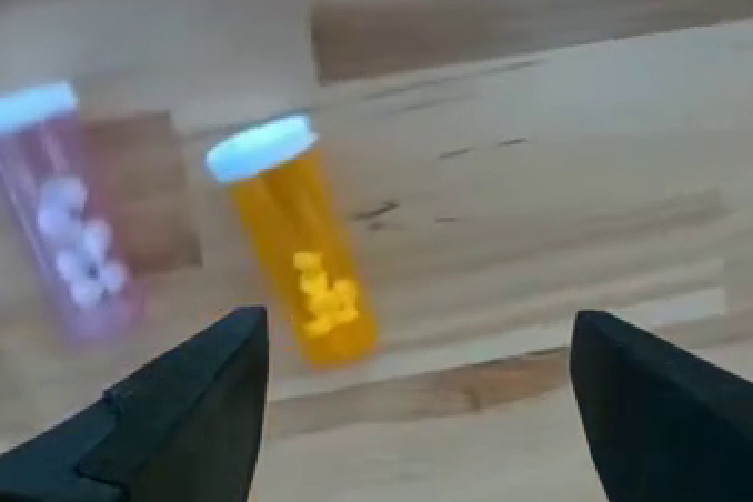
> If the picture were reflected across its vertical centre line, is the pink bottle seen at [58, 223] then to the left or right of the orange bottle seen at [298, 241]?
right
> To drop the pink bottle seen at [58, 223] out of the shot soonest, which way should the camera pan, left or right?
right
